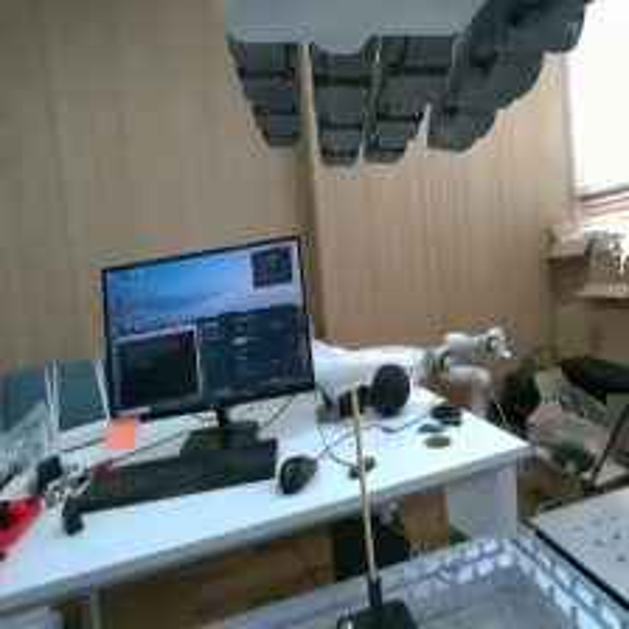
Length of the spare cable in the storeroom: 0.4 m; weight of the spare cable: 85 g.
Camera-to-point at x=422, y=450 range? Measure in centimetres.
It's roughly 83.9 cm from the lens.
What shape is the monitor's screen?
Rectangular
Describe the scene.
A white desk stands in front of wood-panelled walls, holding a computer setup and assorted clutter. A white robot arm is visible behind the desk, and open cardboard boxes are piled on the right. Dark gripper fingers hang down from the top of the view, and a grey plastic crate sits at the bottom.
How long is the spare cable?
0.4 m
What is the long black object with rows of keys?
A computer keyboard
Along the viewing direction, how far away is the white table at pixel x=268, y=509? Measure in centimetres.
Approximately 71.5 cm.
